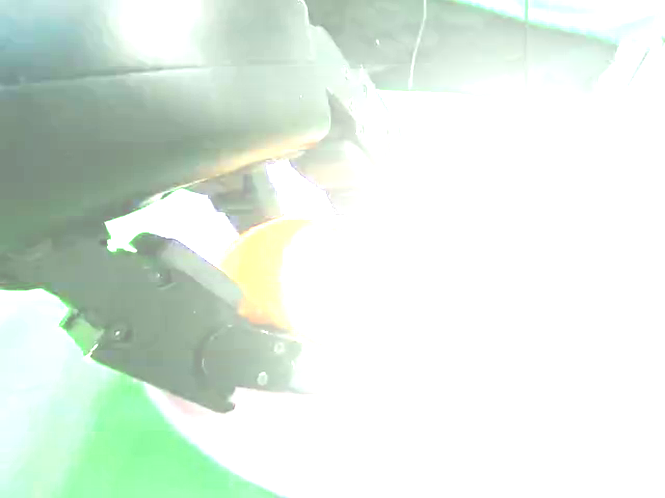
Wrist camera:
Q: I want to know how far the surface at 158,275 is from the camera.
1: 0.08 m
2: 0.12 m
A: 1
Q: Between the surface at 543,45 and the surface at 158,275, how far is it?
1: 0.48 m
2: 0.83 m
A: 2
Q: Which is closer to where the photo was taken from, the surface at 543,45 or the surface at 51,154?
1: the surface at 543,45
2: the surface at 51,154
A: 2
